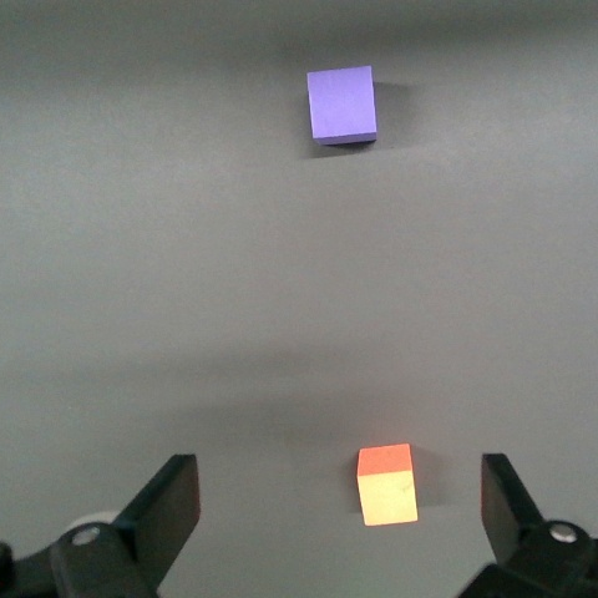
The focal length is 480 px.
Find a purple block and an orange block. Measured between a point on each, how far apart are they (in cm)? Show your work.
Purple block: at (343, 102), depth ~ 44.7 cm
Orange block: at (386, 487), depth ~ 53.2 cm
Difference in the image plane ~ 39.4 cm
Depth difference = 53.2 - 44.7 = 8.5 cm
Total distance = sqrt(difference in the image plane**2 + depth difference**2) = sqrt(39.4**2 + 8.5**2) = 40.3 cm
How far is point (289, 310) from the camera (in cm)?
54.9
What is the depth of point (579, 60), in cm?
48.5
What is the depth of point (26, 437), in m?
0.595
